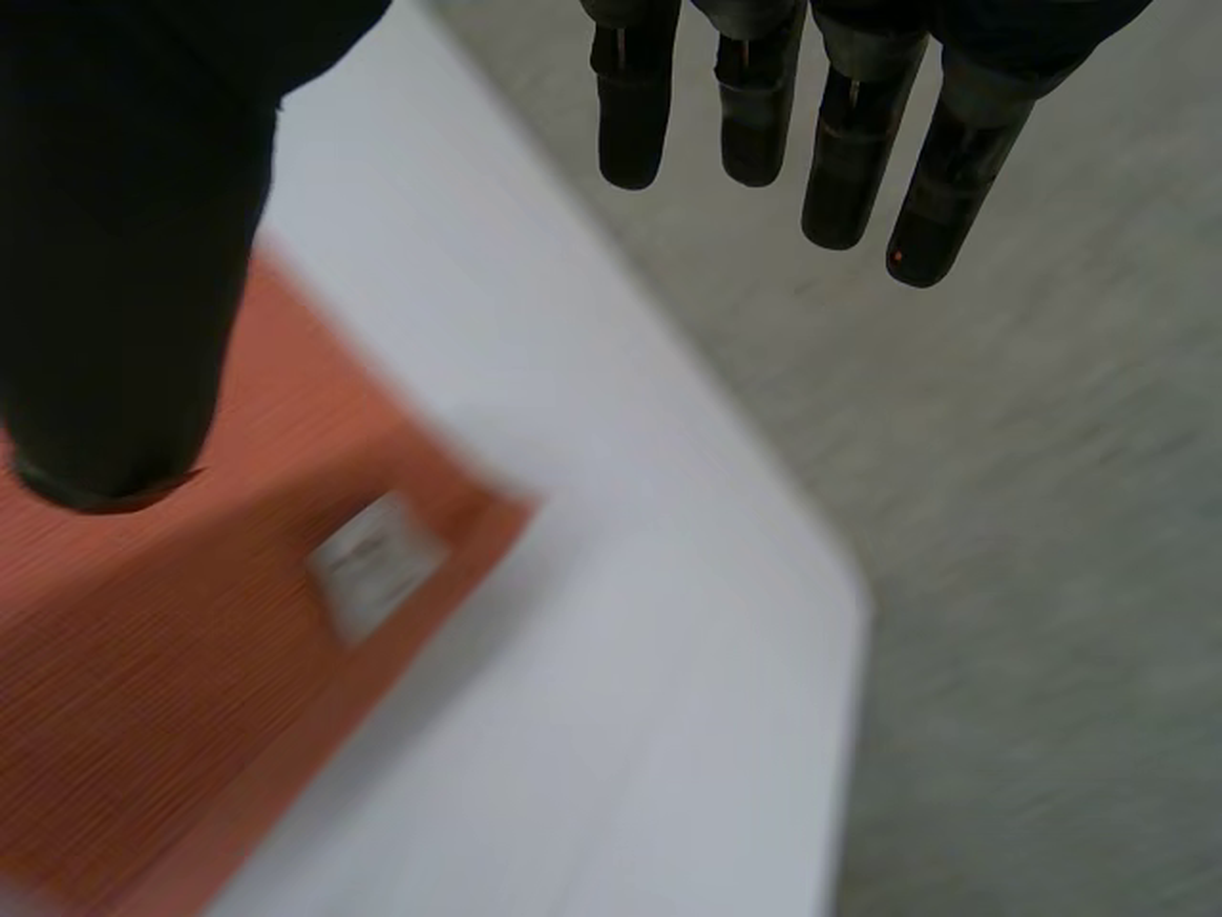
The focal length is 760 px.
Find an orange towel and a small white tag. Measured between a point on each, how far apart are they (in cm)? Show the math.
Orange towel: at (180, 677), depth ≈ 19.7 cm
Small white tag: at (371, 564), depth ≈ 25.5 cm
Gap across the image ≈ 3.9 cm
Depth gap = 25.5 - 19.7 = 5.8 cm
Straight-line distance = sqrt(gap across the image^2 + depth gap^2) = sqrt(3.9^2 + 5.8^2) = 7.0 cm
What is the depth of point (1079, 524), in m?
0.568
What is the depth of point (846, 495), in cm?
63.4
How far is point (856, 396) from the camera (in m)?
0.603
